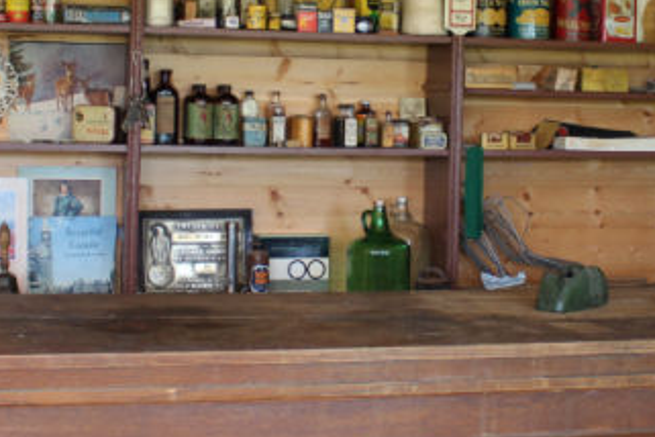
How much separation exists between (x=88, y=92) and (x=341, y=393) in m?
2.11

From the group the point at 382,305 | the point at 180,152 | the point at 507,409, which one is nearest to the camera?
the point at 507,409

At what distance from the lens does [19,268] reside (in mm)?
3961

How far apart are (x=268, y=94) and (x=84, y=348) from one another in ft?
7.04

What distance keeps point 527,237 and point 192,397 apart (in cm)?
252

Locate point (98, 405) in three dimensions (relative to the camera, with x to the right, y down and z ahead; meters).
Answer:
(-0.41, 0.33, 2.06)

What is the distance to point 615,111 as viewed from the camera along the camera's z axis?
14.5 feet

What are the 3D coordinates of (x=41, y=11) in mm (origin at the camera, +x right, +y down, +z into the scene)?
(-959, -696, 3788)

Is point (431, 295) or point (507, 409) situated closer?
point (507, 409)

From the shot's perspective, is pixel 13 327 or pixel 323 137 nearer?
pixel 13 327

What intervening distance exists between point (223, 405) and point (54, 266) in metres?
2.02

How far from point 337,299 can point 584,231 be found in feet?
6.59

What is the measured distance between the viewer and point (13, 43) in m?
3.90

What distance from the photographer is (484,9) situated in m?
4.06

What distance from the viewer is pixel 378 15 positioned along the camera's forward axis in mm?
3994

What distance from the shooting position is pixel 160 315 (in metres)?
2.43

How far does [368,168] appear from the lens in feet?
13.8

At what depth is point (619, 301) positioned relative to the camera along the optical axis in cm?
272

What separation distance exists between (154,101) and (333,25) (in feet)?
2.20

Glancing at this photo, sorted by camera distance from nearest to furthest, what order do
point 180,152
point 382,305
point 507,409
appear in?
point 507,409 → point 382,305 → point 180,152

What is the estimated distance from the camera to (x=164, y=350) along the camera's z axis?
2083mm

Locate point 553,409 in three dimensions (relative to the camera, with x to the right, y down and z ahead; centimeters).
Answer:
(44, 37, 224)

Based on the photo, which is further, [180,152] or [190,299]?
[180,152]
